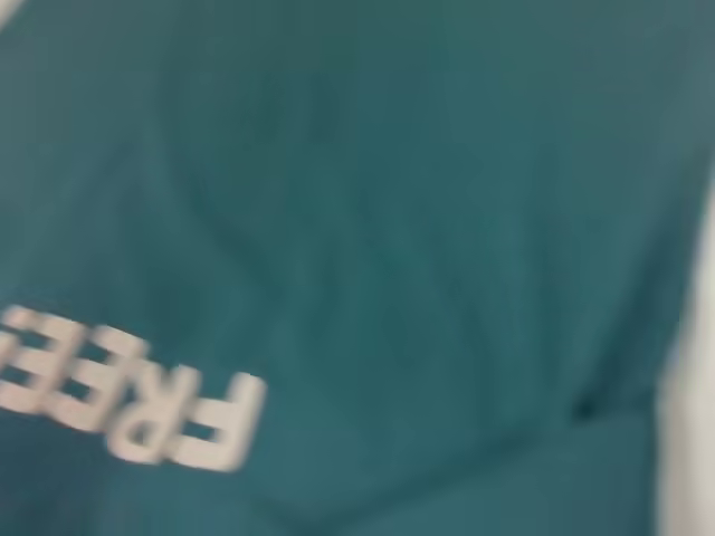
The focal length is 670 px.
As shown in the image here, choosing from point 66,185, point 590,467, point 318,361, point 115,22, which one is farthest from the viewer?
point 115,22

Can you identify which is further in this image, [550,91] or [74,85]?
[74,85]

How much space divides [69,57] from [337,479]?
0.398 m

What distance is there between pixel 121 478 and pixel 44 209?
7.89 inches

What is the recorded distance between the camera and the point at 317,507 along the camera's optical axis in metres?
0.299

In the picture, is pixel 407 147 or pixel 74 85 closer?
pixel 407 147

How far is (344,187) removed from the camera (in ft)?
1.273

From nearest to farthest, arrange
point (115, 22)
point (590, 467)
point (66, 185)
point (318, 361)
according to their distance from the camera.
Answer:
point (590, 467) → point (318, 361) → point (66, 185) → point (115, 22)

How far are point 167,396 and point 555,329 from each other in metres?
0.195

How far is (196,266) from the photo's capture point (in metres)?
0.386

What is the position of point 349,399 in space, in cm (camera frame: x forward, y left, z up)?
(32.1, 0.7, -6.1)

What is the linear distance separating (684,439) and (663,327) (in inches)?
1.92

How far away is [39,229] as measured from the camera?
433 mm

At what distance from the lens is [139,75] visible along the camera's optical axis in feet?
1.605

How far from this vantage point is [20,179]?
464 millimetres

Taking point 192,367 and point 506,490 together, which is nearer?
point 506,490

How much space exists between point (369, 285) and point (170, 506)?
0.142 metres

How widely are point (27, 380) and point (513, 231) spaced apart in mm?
274

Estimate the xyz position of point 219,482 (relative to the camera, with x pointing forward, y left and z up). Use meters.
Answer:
(0.317, 0.067, -0.098)

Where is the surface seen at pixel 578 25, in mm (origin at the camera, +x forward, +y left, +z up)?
(403, -127, 146)

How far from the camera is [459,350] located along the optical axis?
0.319 m

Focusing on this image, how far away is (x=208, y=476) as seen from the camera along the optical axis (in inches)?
12.59

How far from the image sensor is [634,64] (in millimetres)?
378
